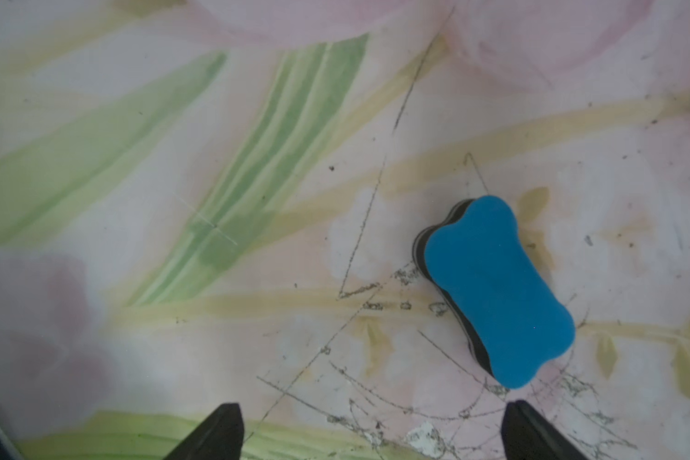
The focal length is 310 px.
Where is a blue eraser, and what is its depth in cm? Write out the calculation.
Pixel: (469, 254)
Opposite edges: (456, 316), (534, 267)
Size in pixels = √((534 - 456)² + (316 - 267)²) = 92 px
Actual size ≈ 3.5 cm
Distance from the camera = focal length × actual size / size in pixels = 310 × 3.5 / 92 = 11.8 cm
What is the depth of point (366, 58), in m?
0.123
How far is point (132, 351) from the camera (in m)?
0.120
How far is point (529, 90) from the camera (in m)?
0.134
